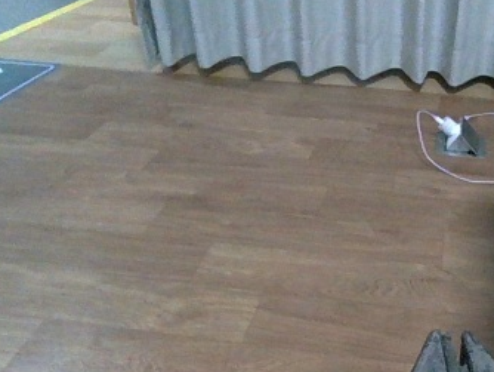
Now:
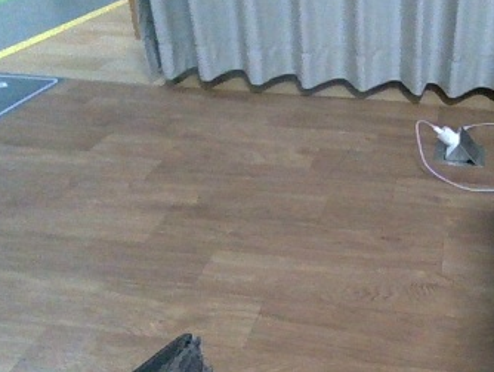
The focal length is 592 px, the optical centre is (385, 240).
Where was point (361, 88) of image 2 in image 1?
[361, 76]
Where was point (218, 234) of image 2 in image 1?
[216, 226]
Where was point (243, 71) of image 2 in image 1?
[242, 58]
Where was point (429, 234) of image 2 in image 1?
[430, 227]
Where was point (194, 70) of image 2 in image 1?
[192, 57]
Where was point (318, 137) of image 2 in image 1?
[318, 126]
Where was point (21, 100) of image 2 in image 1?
[17, 86]
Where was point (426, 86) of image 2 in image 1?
[427, 74]
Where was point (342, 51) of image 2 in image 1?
[342, 38]
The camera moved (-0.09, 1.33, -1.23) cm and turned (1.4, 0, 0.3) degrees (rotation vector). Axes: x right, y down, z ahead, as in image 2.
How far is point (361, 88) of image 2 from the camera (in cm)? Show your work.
In image 1: (361, 76)
Lens distortion: small
Without the rotation = (361, 76) rotated by (-1.4, 0, -0.3) degrees = (360, 92)
Parallax in y = 92 - 88 = 4 px, too small to triangulate
Depth: about 169.6 cm
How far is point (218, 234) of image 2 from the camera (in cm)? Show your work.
In image 1: (216, 226)
Lens distortion: small
Without the rotation = (216, 226) rotated by (-1.4, 0, -0.3) degrees = (216, 241)
Parallax in y = 241 - 234 = 7 px, too small to triangulate
Depth: about 110.9 cm
